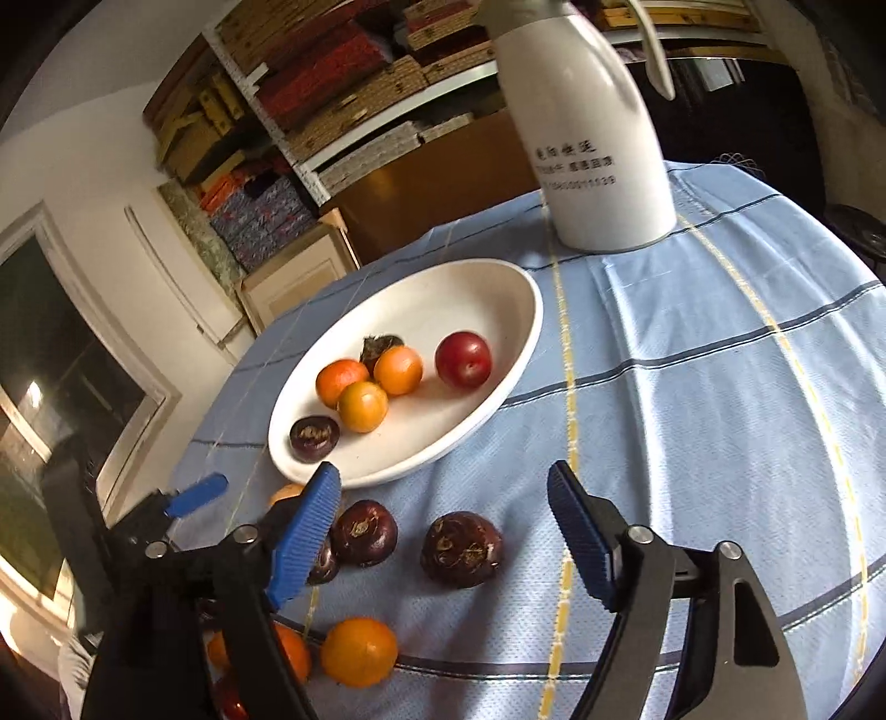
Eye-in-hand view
> If you numbered the white jug and the smaller orange located at [398, 368] from left to right, which would get number 1: the smaller orange located at [398, 368] or the white jug?
the smaller orange
> If a scanner moves across this frame right to left, which of the white jug or the smaller orange located at [398, 368] gets scanned earlier?
the white jug
> Moving your eyes downward from the top of the picture, which do you hit first: the dark purple-brown fruit located at [463, 546] or the white jug?
the white jug
> If an ultrasonic sensor beside the lens pinged both, which echo would return last: the smaller orange located at [398, 368] or the dark purple-brown fruit located at [463, 546]?
the smaller orange
